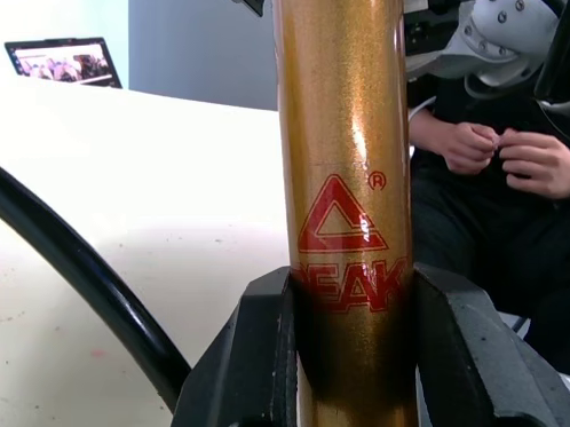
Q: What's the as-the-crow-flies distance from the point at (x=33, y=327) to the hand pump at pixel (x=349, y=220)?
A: 176 mm
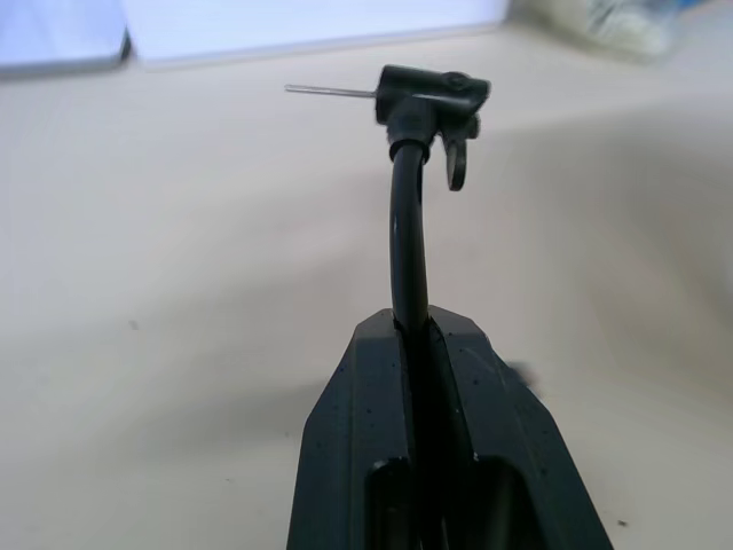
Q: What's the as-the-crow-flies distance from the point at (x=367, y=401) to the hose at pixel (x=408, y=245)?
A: 36 mm
